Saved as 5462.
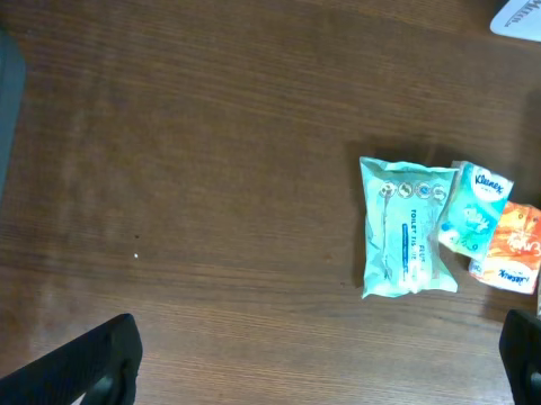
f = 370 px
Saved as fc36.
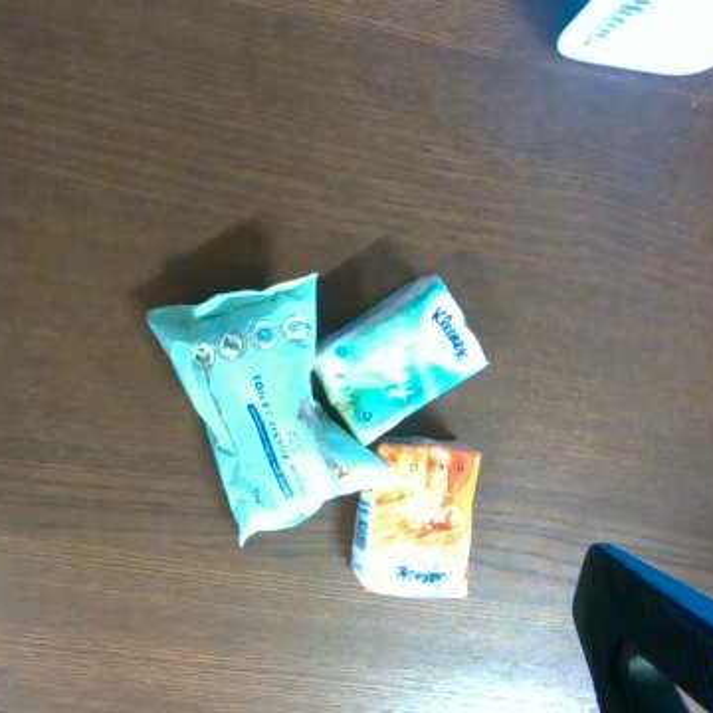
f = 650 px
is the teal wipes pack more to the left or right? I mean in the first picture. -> right
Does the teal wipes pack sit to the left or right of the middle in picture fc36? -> left
